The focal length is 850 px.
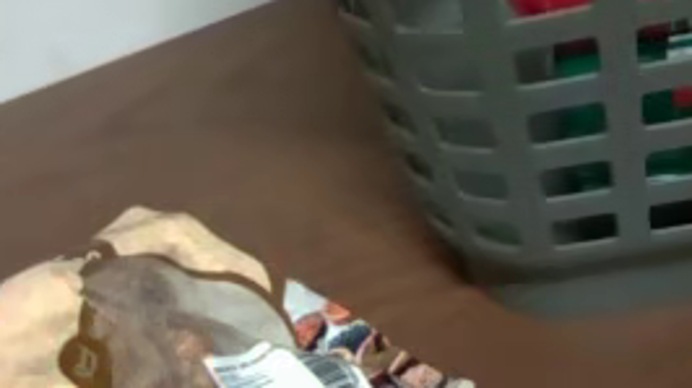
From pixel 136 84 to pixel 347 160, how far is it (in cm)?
20.5

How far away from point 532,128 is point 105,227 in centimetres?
26.8

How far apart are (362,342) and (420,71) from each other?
0.410ft

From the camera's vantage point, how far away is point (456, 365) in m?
0.322

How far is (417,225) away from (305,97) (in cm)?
14.7

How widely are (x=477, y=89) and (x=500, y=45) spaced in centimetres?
2.8

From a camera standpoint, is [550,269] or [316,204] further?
[316,204]

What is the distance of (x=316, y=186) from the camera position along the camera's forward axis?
1.415 ft

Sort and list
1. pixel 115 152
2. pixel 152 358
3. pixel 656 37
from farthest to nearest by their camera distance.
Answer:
pixel 115 152, pixel 152 358, pixel 656 37

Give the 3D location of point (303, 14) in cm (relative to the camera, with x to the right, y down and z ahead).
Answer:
(-3.1, -13.0, 59.8)

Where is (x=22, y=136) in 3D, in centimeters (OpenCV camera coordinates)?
(-21.8, -3.9, 55.8)

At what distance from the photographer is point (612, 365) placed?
305mm

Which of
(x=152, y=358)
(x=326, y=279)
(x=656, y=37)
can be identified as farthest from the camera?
(x=326, y=279)

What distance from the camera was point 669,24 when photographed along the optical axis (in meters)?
0.232

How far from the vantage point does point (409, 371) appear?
1.056 ft

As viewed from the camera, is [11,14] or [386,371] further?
[11,14]

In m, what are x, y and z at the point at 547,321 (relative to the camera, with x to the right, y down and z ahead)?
(0.075, 0.046, 0.328)

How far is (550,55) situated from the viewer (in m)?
0.250

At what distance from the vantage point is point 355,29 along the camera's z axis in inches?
10.08

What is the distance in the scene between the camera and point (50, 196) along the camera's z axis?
487 millimetres

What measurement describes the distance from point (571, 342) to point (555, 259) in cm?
3.8

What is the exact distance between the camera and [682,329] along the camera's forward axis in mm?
310

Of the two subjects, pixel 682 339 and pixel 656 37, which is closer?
pixel 656 37
